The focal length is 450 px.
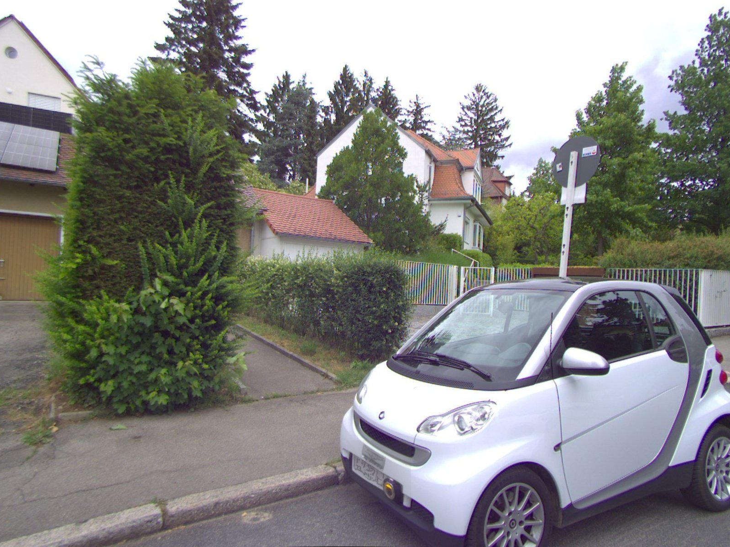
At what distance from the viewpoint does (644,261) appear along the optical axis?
42.6ft

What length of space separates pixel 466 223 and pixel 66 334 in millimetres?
28049

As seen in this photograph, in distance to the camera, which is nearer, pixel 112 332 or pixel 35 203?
pixel 112 332

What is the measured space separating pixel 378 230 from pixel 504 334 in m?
12.1

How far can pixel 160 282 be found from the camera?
4.51 m

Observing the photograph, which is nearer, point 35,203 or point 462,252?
point 35,203

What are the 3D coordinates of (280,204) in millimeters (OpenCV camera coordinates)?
(-2817, -2198, 14738)

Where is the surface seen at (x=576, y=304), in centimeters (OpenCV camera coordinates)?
(130, 19, 284)

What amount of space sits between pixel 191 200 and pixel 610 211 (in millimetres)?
16490

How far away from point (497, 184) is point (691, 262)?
45552mm

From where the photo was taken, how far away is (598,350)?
3.49 m

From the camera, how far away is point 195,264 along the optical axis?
4.75 metres

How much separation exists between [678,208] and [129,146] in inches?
1000

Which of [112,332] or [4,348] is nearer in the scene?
[112,332]

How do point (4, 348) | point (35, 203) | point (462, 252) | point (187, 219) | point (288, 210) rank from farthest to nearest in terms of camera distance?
point (462, 252), point (288, 210), point (35, 203), point (4, 348), point (187, 219)

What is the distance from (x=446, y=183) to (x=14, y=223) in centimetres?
2253

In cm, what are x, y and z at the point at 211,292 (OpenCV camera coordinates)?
(-169, 20, 484)

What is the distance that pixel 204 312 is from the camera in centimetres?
482

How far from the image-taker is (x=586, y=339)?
3.60 m

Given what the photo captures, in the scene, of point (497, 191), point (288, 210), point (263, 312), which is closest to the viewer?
point (263, 312)

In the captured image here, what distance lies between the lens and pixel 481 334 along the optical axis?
13.2ft

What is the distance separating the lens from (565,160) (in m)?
5.55

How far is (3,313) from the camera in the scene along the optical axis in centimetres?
893
